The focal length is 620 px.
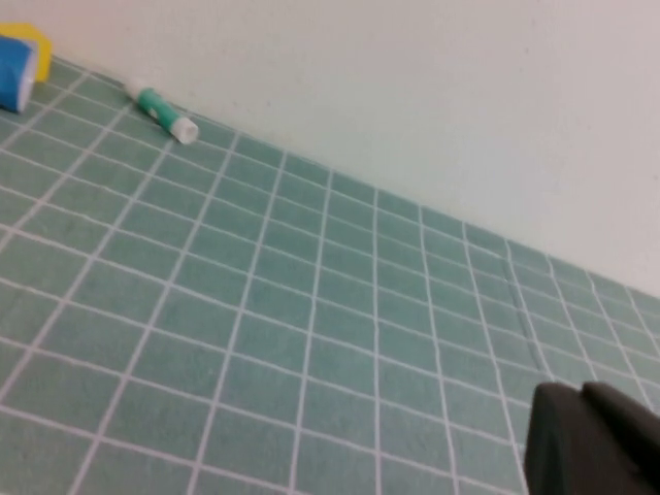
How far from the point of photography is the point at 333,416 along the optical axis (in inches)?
14.61

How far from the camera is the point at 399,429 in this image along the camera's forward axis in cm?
38.6

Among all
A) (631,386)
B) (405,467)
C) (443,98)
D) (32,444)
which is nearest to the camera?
(32,444)

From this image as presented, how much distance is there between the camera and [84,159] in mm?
478

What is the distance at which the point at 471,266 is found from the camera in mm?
592

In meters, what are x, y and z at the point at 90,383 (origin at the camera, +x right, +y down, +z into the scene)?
(-0.119, 0.065, 0.321)

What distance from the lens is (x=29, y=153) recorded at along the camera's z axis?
456 mm

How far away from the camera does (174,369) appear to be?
13.79 inches

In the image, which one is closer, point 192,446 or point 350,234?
point 192,446

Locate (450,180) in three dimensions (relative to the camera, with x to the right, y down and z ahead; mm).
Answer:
(132, -77, 644)

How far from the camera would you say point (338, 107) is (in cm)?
60.7

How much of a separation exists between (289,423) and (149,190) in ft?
0.735

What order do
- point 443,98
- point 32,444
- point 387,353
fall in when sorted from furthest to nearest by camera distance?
point 443,98 > point 387,353 > point 32,444

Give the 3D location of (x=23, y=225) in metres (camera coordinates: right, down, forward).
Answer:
(-0.187, -0.019, 0.394)

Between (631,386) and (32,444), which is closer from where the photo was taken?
(32,444)

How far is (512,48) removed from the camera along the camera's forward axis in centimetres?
56.5

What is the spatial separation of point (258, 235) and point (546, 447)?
39.9 cm

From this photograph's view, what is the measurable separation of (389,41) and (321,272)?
23.2cm

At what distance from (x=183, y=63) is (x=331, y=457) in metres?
0.405

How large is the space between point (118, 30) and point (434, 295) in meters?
0.374

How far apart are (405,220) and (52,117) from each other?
0.327 m

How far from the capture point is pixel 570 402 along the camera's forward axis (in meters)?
0.103

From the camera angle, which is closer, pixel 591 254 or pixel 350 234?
pixel 350 234
